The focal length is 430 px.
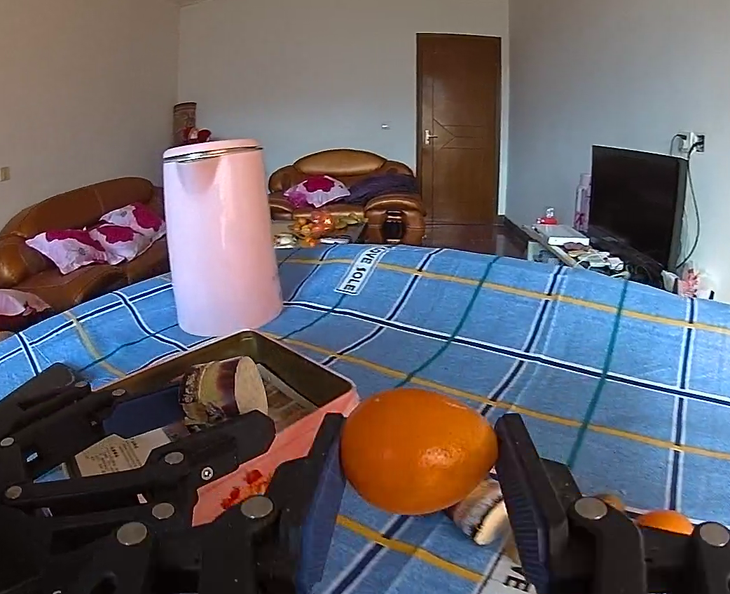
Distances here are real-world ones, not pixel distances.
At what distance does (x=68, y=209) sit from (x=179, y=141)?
1.988 m

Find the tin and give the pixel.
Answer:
(302, 384)

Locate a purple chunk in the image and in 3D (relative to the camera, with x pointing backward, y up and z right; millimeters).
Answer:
[221, 393], at (-163, -37, -58)

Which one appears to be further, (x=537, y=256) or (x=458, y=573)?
(x=537, y=256)

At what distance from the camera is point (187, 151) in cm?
41.4

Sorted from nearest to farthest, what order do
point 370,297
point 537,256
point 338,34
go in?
point 370,297 < point 537,256 < point 338,34

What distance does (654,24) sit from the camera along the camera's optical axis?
134.2cm

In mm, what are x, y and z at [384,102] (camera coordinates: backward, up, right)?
(-4033, 1962, 151)

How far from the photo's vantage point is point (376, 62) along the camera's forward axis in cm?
388.8

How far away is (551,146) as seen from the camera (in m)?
2.923

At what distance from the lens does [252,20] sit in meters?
3.747

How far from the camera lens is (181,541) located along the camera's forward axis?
6.9 centimetres

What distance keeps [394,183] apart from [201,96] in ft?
7.826

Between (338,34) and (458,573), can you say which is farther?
(338,34)

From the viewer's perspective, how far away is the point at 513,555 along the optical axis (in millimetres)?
191

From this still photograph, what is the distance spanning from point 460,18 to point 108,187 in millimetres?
3624

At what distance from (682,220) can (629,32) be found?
1.155 metres

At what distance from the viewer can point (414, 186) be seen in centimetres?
369.8

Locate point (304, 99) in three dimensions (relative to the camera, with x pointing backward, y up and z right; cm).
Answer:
(-403.8, 199.2, -65.8)

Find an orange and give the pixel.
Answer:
(419, 450)

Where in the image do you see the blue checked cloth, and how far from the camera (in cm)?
(660, 461), 23.4 cm
